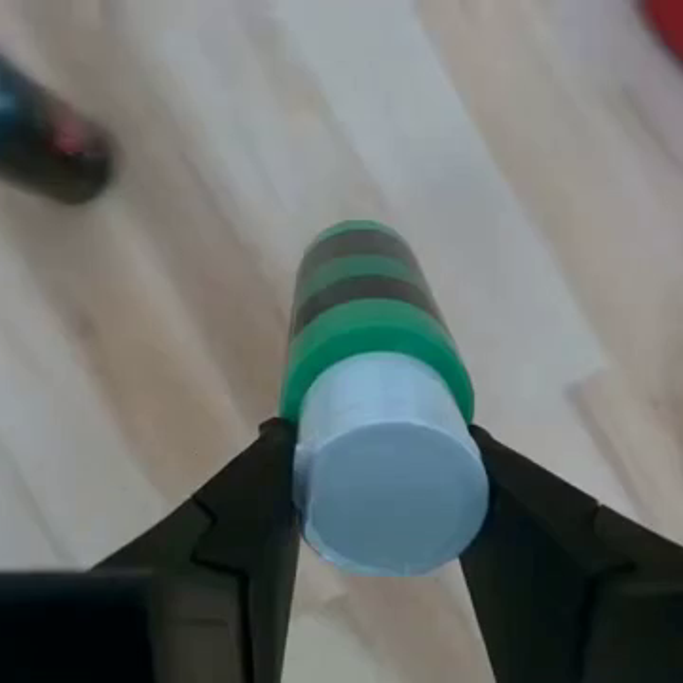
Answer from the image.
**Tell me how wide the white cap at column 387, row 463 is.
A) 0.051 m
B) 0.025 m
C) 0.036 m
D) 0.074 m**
B

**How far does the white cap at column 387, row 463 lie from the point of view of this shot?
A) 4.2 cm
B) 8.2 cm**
B

